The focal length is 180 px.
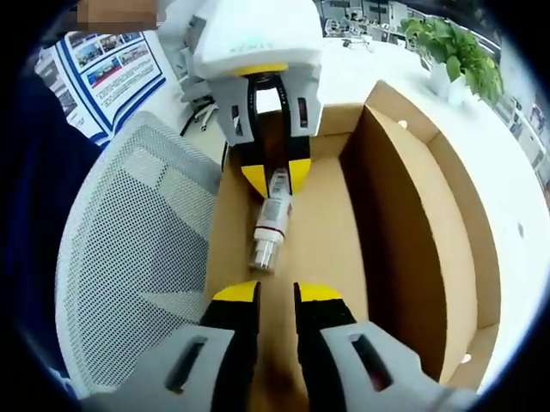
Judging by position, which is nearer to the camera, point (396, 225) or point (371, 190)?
point (396, 225)

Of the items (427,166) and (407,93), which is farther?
(407,93)

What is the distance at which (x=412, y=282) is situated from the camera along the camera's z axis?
0.337 ft

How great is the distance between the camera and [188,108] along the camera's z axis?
6.407 feet

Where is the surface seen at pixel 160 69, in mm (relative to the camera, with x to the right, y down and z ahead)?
(-1262, -1471, 1260)

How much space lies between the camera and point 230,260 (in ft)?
0.456

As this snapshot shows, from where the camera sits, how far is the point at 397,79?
1.276 feet

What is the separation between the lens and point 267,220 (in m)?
0.183

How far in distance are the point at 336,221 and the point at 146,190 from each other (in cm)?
23.7

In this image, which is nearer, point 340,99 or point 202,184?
point 202,184

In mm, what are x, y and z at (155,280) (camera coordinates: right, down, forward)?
(-144, 92, 167)

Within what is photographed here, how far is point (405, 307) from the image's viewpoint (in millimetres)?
105

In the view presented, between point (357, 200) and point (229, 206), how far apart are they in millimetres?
149

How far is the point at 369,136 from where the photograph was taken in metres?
0.176

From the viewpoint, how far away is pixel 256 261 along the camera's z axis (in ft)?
0.552

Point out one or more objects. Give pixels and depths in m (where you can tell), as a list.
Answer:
- potted plant (455,47)
- open cardboard shoe box (404,233): 0.124 m
- printed poster (103,60)
- white table (516,197)
- small white bottle (269,219): 0.183 m
- white mesh panel (129,257)

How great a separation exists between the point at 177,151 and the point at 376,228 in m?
0.276

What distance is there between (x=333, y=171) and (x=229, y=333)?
0.735ft
